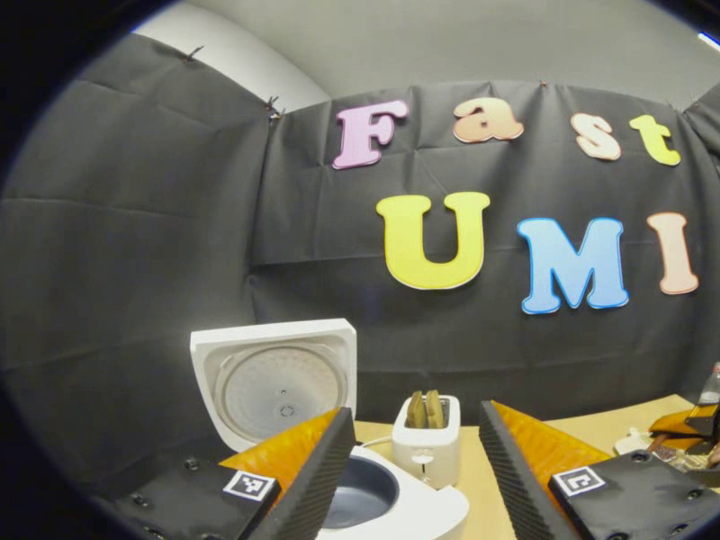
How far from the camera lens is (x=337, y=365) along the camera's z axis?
0.45 meters

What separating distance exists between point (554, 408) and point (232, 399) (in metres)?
0.89

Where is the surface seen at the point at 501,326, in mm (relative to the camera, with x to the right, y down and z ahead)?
(409, 186, 747)

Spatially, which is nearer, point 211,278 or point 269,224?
point 211,278

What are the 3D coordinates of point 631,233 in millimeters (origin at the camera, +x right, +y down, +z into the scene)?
(813, -146, 577)

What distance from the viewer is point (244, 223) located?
1042mm

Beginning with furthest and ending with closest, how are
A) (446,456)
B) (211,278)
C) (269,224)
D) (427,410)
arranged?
1. (269,224)
2. (211,278)
3. (427,410)
4. (446,456)

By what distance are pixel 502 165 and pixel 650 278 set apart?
0.64m

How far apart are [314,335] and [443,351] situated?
1.763 feet

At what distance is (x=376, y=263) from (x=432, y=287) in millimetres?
197

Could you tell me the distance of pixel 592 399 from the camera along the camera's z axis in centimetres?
59.0

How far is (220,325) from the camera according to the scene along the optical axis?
2.937 ft

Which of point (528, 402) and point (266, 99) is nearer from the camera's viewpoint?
point (528, 402)

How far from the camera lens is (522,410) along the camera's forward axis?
0.69m

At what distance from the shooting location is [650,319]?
0.52 m

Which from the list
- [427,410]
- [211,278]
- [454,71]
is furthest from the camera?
[454,71]

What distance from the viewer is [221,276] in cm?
92.8

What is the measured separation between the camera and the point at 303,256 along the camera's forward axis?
1.00 m

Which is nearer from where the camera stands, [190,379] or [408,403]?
[408,403]

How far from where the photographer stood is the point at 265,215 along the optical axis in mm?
1078

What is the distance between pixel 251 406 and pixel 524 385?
0.75m

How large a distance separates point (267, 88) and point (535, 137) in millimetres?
1848

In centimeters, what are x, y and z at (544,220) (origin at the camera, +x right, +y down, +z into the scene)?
(54.4, -18.1, 72.3)
